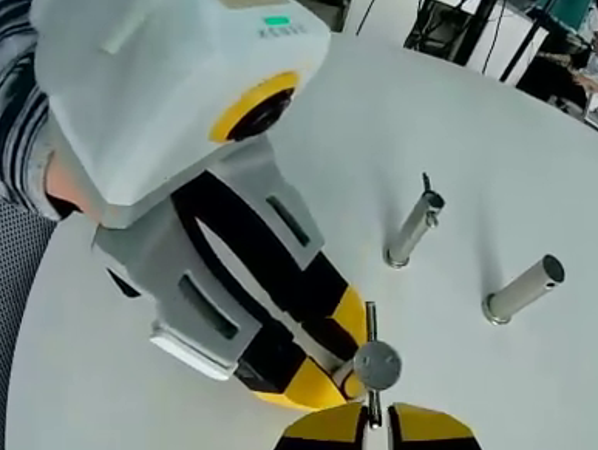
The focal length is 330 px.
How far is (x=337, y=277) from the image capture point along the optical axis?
148 mm

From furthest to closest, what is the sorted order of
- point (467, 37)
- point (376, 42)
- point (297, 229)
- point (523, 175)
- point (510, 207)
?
point (467, 37) > point (376, 42) > point (523, 175) > point (510, 207) > point (297, 229)

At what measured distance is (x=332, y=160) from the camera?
267 millimetres

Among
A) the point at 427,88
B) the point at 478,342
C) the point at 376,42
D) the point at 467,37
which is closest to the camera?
the point at 478,342

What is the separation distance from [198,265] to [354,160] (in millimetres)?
193

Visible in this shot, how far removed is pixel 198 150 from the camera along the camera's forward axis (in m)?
0.08

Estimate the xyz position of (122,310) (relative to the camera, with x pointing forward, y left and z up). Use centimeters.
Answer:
(17.7, 11.2, -4.8)

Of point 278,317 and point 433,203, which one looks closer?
point 433,203

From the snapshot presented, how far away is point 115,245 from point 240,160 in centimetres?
6.1

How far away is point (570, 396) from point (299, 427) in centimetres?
22.2

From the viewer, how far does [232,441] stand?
0.459 feet

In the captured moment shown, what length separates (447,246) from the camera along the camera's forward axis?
0.23 metres

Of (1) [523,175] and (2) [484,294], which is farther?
(1) [523,175]

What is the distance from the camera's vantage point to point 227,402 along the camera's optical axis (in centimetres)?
15.2

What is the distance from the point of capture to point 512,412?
151mm

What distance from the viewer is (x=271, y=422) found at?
148mm

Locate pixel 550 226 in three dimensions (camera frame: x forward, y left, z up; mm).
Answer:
(255, -248, 5)

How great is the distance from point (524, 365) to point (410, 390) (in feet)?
0.30

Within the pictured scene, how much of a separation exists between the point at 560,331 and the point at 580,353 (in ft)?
0.10

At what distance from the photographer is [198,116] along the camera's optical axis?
2.43 inches

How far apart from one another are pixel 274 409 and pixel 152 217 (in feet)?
0.38

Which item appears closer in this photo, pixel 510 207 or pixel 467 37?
pixel 510 207

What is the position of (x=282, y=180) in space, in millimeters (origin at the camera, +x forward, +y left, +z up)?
(145, 8, 20)
